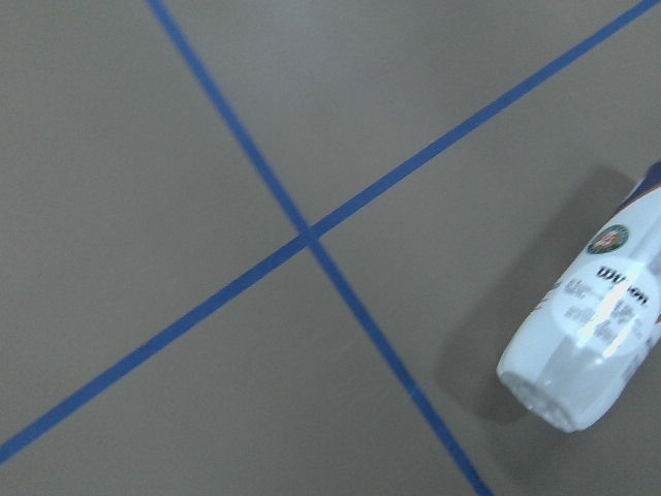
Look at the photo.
### I want the one farther from the camera, the spot at pixel <637, 129> or the spot at pixel <124, 371>.
the spot at pixel <637, 129>

### At what distance from the camera does the spot at pixel <551, 72> appear?
40.5 cm

### What's the depth of the spot at pixel <329, 200> in this frame?
35.8 cm

### How far does the spot at pixel <69, 79> sit from the spot at pixel <43, 472>?
26.5 cm

### quick q: the spot at pixel <501, 111> under 21 cm from the cam? True or false?
false

